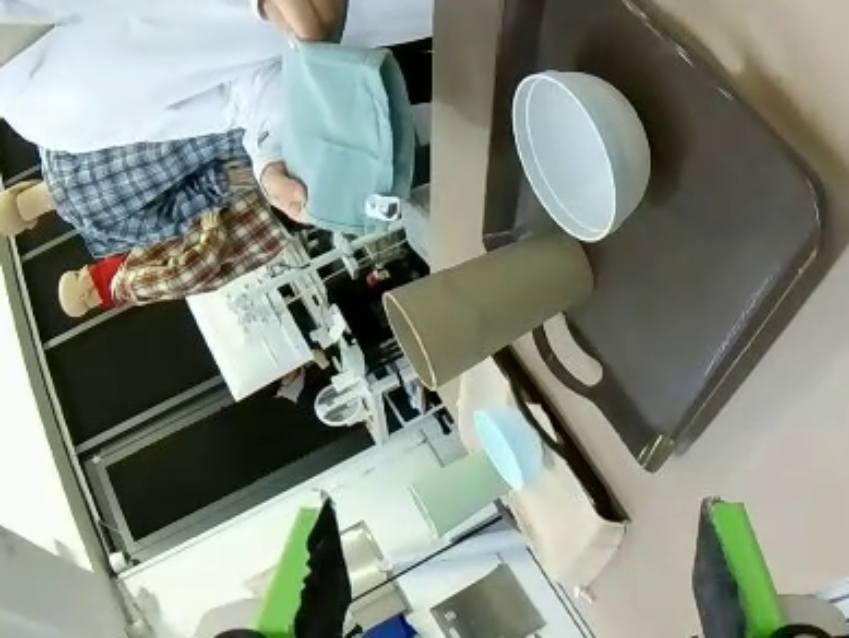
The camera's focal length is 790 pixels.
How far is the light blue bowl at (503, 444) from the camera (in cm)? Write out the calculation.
Physical size ≈ 10.1 cm
Edge pixels: (487, 409), (533, 479)
Apparent size = sqrt((533 - 487)^2 + (479 - 409)^2) = 84 px
Depth = focal length * physical size / apparent size = 790 * 10.1 / 84 = 95.0 cm
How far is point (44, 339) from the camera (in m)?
4.807
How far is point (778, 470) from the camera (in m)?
0.545
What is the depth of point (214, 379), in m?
4.907
